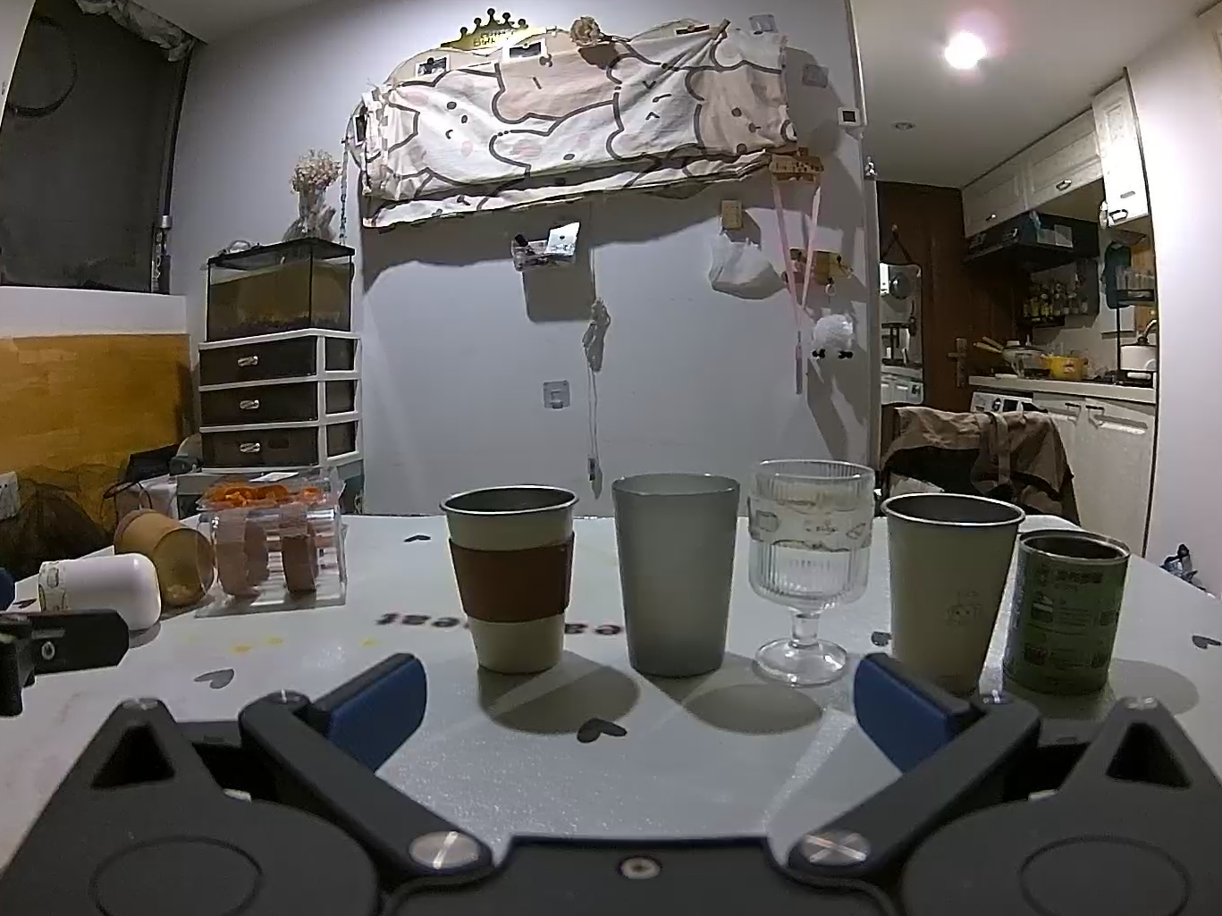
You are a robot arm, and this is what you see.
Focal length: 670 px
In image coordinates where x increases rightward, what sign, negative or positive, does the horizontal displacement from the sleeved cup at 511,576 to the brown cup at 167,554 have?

negative

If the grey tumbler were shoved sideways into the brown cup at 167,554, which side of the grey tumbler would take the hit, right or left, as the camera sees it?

left

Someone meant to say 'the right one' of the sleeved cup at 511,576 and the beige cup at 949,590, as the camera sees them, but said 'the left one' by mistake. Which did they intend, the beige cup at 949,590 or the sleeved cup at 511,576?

the beige cup

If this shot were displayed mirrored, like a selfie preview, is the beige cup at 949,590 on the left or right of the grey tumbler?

left

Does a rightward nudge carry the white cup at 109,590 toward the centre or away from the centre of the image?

toward the centre

